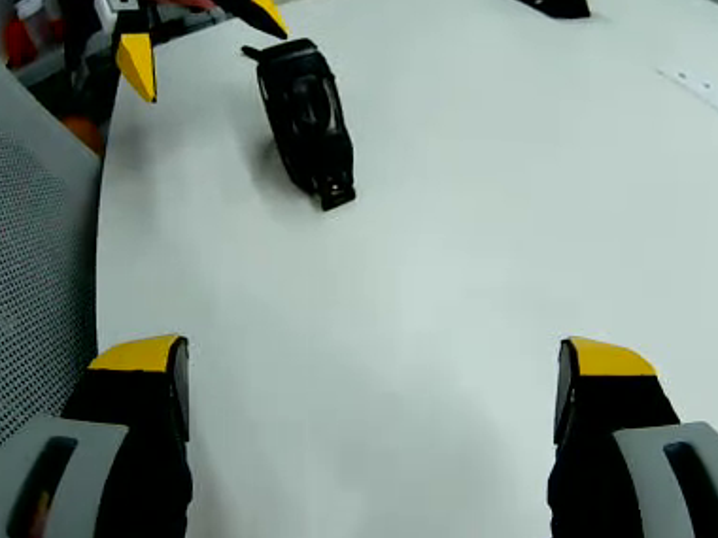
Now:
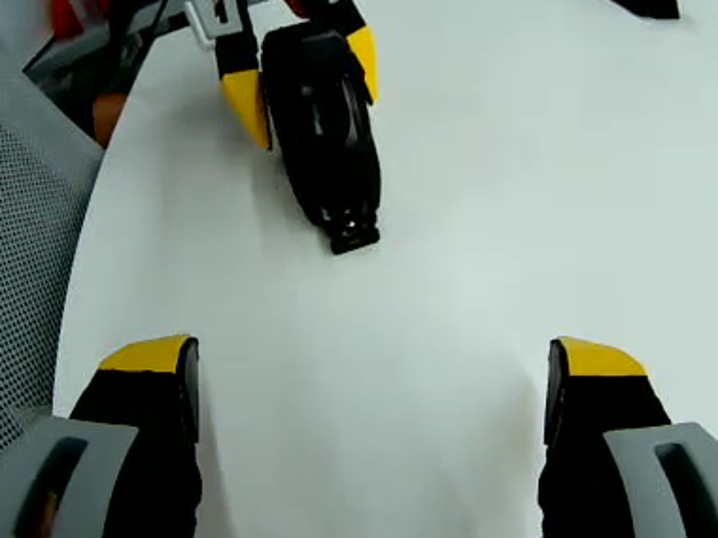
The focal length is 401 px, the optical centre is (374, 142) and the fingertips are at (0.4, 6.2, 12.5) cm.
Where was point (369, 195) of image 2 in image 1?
[346, 166]
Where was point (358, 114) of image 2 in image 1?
[335, 107]
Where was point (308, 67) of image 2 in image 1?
[300, 73]
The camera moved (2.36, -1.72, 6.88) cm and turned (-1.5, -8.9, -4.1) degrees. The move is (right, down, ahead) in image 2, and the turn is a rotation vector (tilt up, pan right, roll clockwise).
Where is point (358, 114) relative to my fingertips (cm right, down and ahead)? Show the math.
In image 1: (335, 107)
Lens distortion: small
Without the rotation = (335, 107) rotated by (1.5, 8.9, 4.1) degrees = (400, 96)
Disparity in x = 400 - 358 = 42 px
Pixels from centre = 400 - 374 = 26 px
Depth = (focal length × move right - pixels from centre × move ahead) / disparity = (401 × 2.36 - 26 × 6.88) / 42 = (946.36 - 178.88) / 42 = 767.48 / 42 = 18.3 cm
Right of the camera = (x - centre x) × depth / focal length = (358 - 374) × 18.3 / 401 = -0.7 cm
Down from the camera = (y - centre y) × depth / focal length = (114 - 142) × 18.3 / 401 = -1.3 cm
Offset = (right, down, depth) - fingertips = (-0.7, -1.3, 18.3) - (0.4, 6.2, 12.5) = (-1.1, -7.5, 5.8) cm
Between the fingers? no
